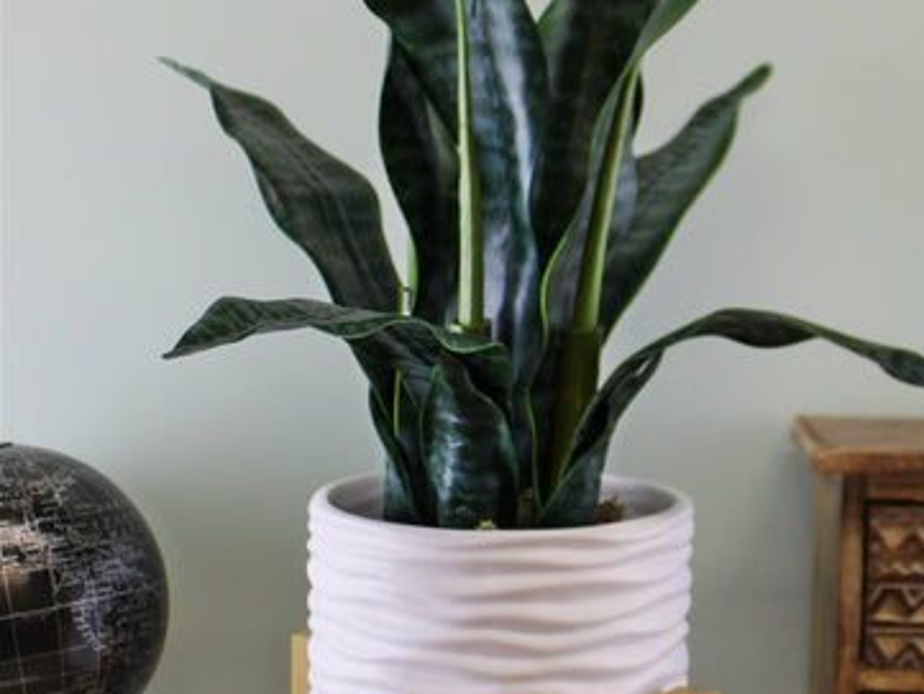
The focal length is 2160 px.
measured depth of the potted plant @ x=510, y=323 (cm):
82.3
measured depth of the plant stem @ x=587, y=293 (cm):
81.7
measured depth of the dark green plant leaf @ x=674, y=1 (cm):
76.9
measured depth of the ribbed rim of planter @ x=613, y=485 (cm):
90.2
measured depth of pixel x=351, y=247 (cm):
83.8
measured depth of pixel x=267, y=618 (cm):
99.1
